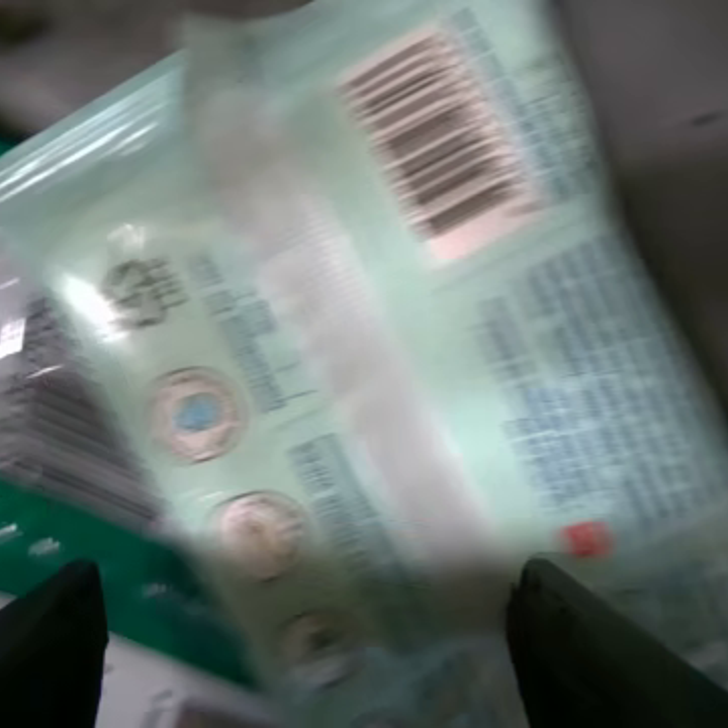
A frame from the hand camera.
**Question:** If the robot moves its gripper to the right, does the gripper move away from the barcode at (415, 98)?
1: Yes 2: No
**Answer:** 2

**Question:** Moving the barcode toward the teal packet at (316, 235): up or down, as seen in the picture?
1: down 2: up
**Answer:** 1

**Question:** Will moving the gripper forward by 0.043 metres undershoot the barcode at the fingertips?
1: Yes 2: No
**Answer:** 2

